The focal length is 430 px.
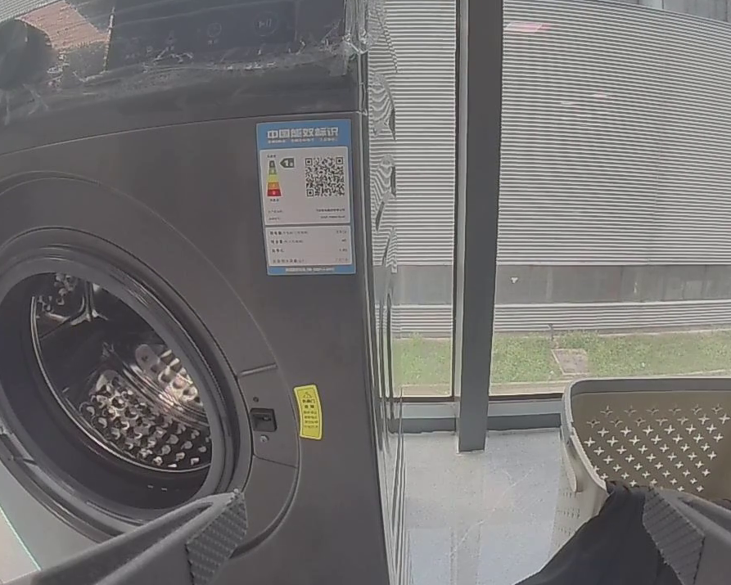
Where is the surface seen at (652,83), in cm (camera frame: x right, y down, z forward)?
(64.1, -48.5, 77.4)

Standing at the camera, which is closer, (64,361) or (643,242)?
(64,361)

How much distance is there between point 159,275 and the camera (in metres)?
0.346

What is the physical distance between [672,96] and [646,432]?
764 millimetres

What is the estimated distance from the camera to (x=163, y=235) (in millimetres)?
327

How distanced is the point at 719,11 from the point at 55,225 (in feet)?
4.283

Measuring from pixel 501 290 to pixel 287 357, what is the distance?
2.477ft

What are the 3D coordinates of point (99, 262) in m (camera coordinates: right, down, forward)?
(-0.234, -0.025, 0.348)

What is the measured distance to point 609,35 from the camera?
75.3cm

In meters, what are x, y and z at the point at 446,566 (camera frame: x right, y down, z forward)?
(0.132, 0.498, 0.683)

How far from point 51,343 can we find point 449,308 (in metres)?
0.791

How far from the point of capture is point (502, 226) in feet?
3.083

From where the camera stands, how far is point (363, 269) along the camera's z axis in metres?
0.316

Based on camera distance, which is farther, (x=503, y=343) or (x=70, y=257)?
(x=503, y=343)

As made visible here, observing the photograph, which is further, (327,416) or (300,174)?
(327,416)

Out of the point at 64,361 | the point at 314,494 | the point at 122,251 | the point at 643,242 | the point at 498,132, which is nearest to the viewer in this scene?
the point at 122,251

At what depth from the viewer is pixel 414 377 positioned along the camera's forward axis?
3.531ft

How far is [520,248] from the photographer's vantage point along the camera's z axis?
37.39 inches

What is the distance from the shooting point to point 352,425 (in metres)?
0.361

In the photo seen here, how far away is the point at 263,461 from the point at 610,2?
1073 millimetres

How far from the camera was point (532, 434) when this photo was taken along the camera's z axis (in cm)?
101.9

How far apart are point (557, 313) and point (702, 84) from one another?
68.1 centimetres

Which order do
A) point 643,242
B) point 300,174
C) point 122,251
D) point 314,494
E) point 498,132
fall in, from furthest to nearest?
point 643,242
point 498,132
point 314,494
point 122,251
point 300,174
